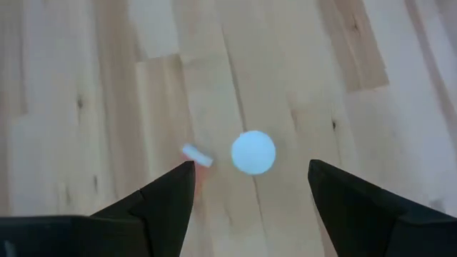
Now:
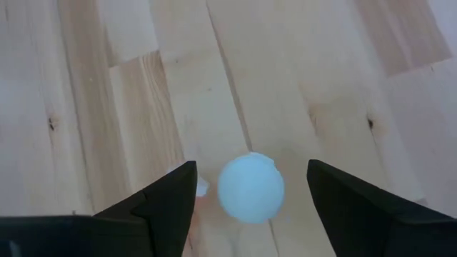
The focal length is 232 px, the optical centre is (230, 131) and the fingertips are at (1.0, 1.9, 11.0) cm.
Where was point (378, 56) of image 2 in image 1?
[342, 77]
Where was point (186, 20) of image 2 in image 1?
[203, 32]
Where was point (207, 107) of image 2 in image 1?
[215, 101]
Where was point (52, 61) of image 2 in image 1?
[85, 51]
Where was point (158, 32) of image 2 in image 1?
[180, 39]
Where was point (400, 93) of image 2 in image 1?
[355, 106]
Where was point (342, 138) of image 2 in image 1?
[314, 134]
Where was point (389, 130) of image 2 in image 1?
[347, 132]
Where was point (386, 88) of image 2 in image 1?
[347, 101]
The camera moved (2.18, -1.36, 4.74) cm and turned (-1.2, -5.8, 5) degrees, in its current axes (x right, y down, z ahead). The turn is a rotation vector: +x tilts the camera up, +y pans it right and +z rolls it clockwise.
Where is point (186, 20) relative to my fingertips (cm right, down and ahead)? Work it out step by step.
Same point in image 1: (203, 32)
Lens distortion: small
Corrected for the turn = (203, 32) rotated by (1.2, 5.8, -5) degrees = (218, 29)
Disparity in x = 218 - 186 = 32 px
Pixels from centre = 218 - 230 = -12 px
Depth = (focal length · move right - pixels from centre · move ahead) / disparity = (232 · 2.18 - (-12) · 4.74) / 32 = (505.76 - (-56.88)) / 32 = 562.64 / 32 = 17.6 cm
Right of the camera = (x - centre x) · depth / focal length = (186 - 230) · 17.6 / 232 = -3.3 cm
Down from the camera = (y - centre y) · depth / focal length = (20 - 131) · 17.6 / 232 = -8.4 cm
From the fingertips = (right, down, depth) - fingertips = (-3.3, -8.4, 17.6) - (1.0, 1.9, 11.0) = (-4.3, -10.3, 6.6) cm
Would the fingertips close on that exact spot? no
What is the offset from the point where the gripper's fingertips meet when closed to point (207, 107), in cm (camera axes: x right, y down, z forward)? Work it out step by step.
Same point in image 1: (215, 101)
Lens distortion: small
Corrected for the turn = (215, 101) rotated by (1.2, 5.8, -5) degrees = (236, 97)
Disparity in x = 236 - 207 = 29 px
Pixels from centre = 236 - 230 = 6 px
Depth = (focal length · move right - pixels from centre · move ahead) / disparity = (232 · 2.18 - 6 · 4.74) / 29 = (505.76 - 28.44) / 29 = 477.32 / 29 = 16.5 cm
Right of the camera = (x - centre x) · depth / focal length = (207 - 230) · 16.5 / 232 = -1.6 cm
Down from the camera = (y - centre y) · depth / focal length = (107 - 131) · 16.5 / 232 = -1.7 cm
From the fingertips = (right, down, depth) - fingertips = (-1.6, -1.7, 16.5) - (1.0, 1.9, 11.0) = (-2.6, -3.6, 5.5) cm
Would the fingertips close on that exact spot? no
